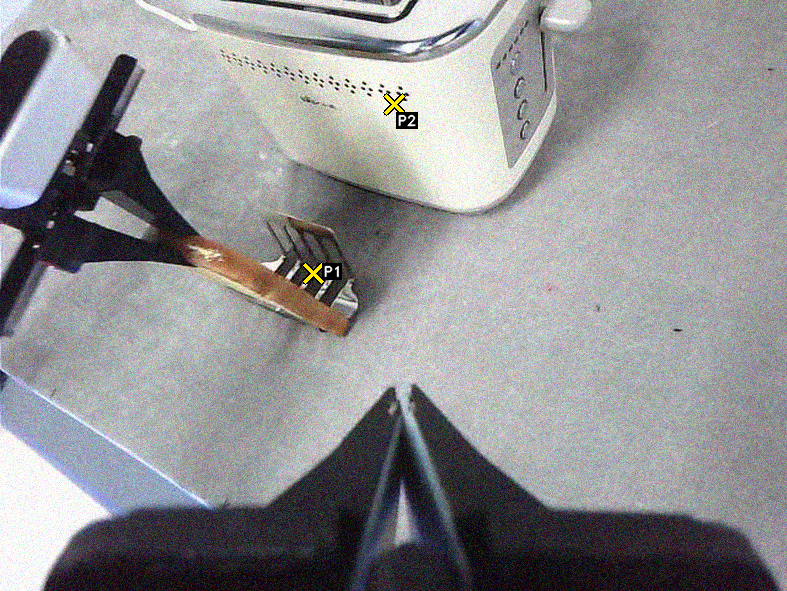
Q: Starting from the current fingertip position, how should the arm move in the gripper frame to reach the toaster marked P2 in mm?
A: Left by 6 mm, then up by 56 mm, then forward by 283 mm
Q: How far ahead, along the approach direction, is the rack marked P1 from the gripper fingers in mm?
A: 358 mm
